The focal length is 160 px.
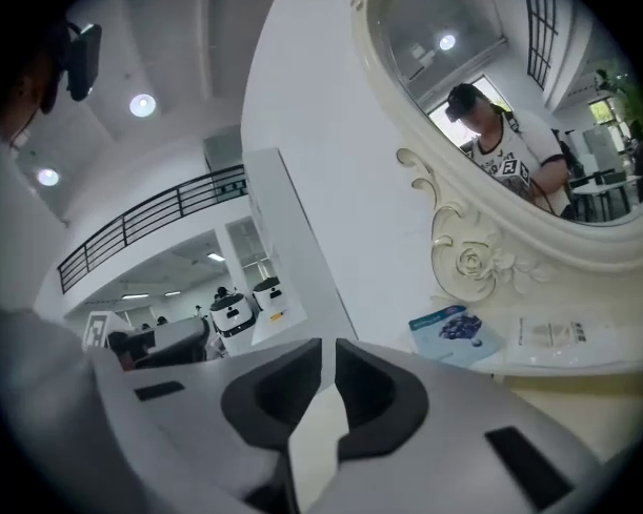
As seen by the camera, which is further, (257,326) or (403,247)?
(257,326)

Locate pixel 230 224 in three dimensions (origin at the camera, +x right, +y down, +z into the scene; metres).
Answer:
(-1.744, -0.631, 2.814)

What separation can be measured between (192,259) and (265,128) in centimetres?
367.6

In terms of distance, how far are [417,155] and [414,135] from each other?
3.4 centimetres

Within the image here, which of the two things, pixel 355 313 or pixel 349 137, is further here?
pixel 355 313

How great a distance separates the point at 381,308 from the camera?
63.2 cm

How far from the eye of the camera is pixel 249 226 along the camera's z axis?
346.6 centimetres

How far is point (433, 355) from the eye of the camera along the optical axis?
176 mm

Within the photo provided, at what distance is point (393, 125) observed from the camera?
0.295m

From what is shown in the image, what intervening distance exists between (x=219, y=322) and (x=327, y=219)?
79.35 inches

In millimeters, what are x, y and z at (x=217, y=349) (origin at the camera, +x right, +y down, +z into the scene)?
(-1502, 1312, 1853)

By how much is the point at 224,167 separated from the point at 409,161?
14.834 ft

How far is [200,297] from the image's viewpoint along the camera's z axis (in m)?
4.160

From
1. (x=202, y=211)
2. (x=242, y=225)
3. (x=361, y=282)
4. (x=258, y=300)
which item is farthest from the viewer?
(x=242, y=225)

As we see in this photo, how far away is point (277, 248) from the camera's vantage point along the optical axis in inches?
35.61

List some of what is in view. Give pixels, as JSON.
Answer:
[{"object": "railed mezzanine", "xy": [146, 221]}]

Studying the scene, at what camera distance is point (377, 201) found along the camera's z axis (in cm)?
44.7

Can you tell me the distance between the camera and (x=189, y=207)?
8.816ft
